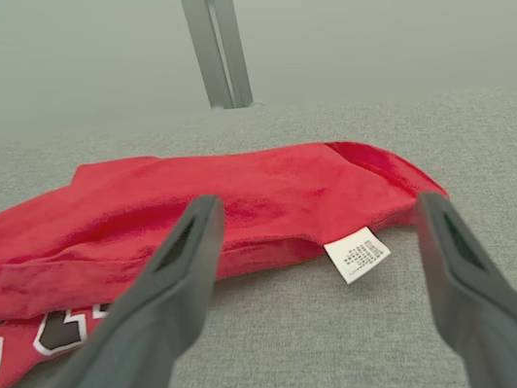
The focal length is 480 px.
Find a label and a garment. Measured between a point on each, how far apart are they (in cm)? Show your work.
Label: at (356, 257), depth ≈ 24.7 cm
Garment: at (118, 210), depth ≈ 24.5 cm
Gap in the image plane ≈ 12.4 cm
Depth gap = 24.7 - 24.5 = 0.2 cm
Distance = √(gap in the image plane² + depth gap²) = √(12.4² + 0.2²) = 12.4 cm
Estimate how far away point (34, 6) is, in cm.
75.6
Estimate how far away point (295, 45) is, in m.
0.765
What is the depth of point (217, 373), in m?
0.220
